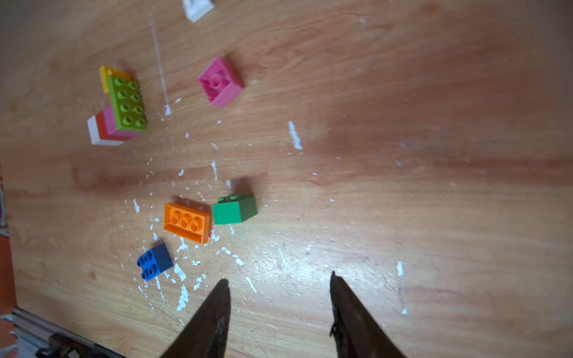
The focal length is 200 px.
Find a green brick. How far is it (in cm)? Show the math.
Pixel: (234, 209)
Endpoints: (212, 211), (256, 206)
Span in the image = √((256 − 212)² + (211 − 206)²) = 44 px
Actual span ≈ 4.4 cm
Distance = focal length × actual span / span in the image = 200 × 4.4 / 44 = 20.0 cm
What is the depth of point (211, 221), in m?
0.24
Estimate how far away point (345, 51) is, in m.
0.17
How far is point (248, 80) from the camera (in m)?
0.21
